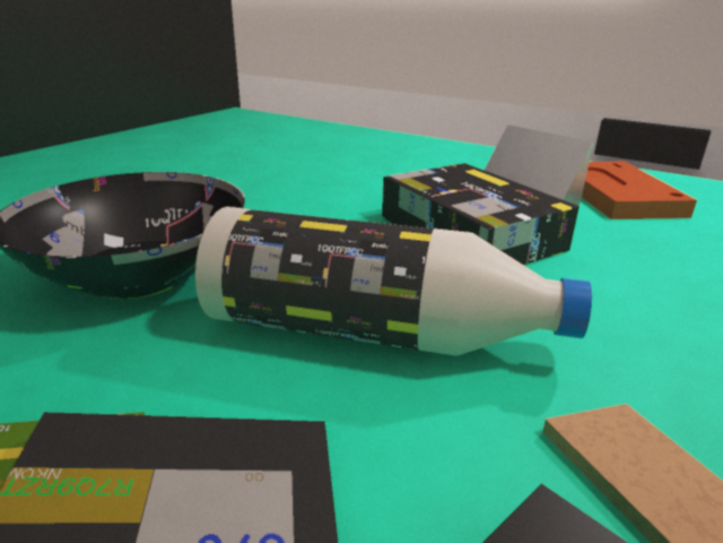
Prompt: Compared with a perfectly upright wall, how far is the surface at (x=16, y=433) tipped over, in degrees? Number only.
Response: 90

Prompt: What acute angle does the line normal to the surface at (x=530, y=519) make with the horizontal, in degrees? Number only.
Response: 90

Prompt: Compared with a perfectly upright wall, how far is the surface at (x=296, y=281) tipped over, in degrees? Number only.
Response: 22

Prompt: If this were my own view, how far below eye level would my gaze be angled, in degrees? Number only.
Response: 27

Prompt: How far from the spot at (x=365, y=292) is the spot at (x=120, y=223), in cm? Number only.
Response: 23.5

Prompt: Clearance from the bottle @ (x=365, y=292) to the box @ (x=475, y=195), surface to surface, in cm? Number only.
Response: 5.3

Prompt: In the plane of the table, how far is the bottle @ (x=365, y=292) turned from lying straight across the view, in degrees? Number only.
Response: 14

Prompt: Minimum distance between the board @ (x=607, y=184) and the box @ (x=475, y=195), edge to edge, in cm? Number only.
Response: 8.7

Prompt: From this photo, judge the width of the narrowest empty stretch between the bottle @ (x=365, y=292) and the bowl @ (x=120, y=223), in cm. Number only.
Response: 0.5

